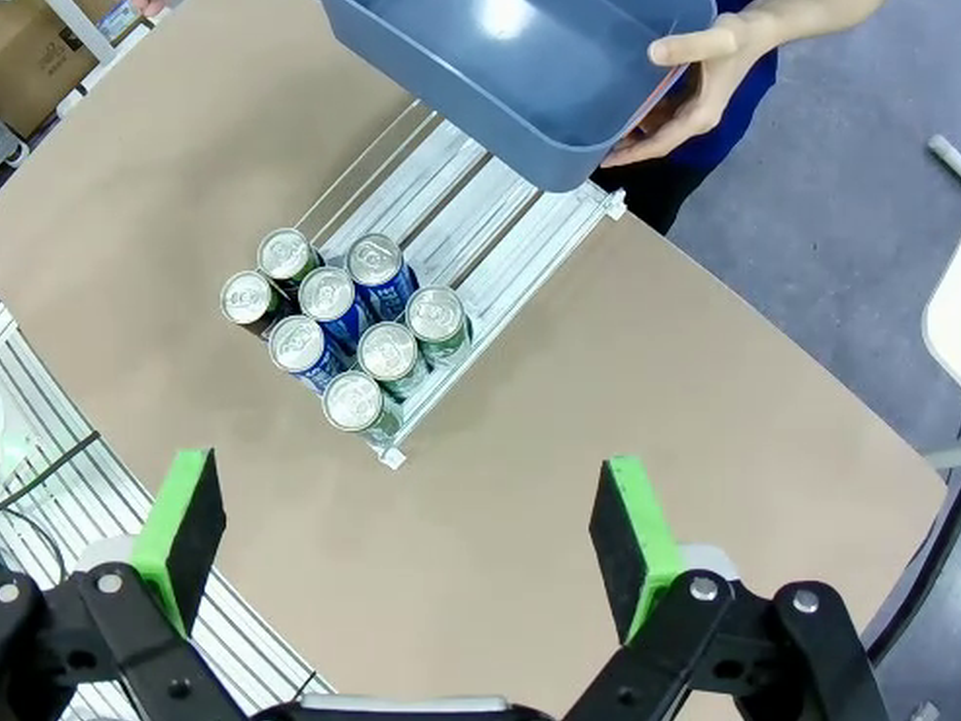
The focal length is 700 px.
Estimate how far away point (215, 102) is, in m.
0.887
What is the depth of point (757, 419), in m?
0.662
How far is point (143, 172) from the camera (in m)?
0.870
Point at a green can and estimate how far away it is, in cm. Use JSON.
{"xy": [439, 320], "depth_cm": 60.5}
